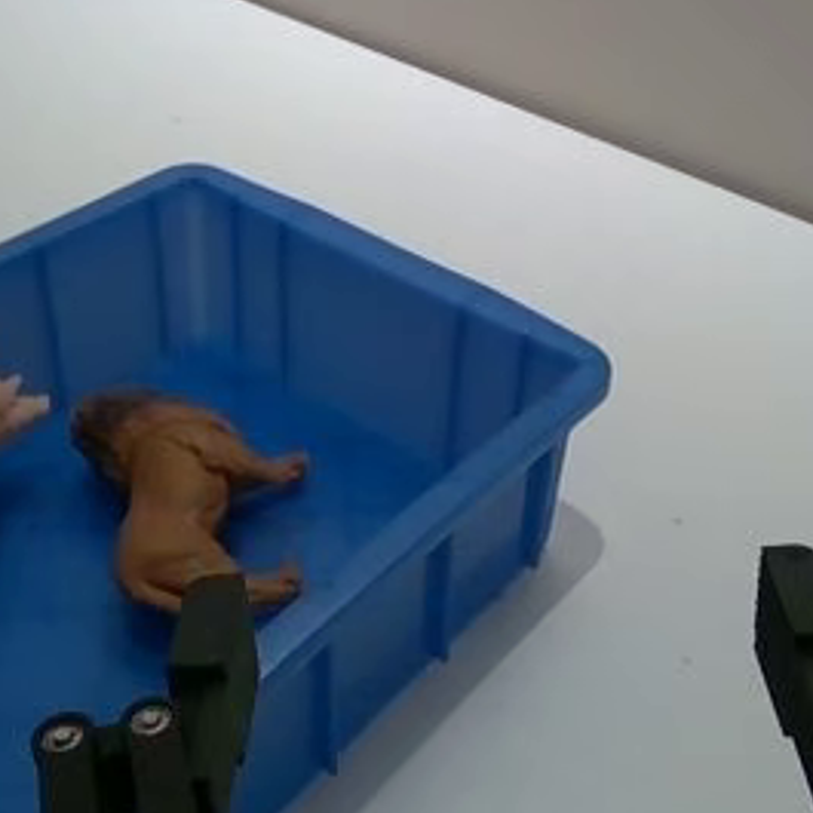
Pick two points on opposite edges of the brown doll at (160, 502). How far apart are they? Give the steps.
Physical span ≈ 5.9 cm
Edges: (120, 584), (208, 408)
Apparent span = √((208 - 120)² + (584 - 408)²) = 197 px
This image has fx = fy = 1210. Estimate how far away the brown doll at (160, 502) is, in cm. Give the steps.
Depth = focal length × physical span / apparent span = 1210 × 5.9 / 197 = 36.2 cm
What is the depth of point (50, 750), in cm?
14.4
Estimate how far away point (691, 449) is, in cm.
43.5
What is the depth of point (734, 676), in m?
0.352
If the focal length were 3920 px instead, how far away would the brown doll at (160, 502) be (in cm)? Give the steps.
Depth = focal length × physical span / apparent span = 3920 × 5.9 / 197 = 117.4 cm
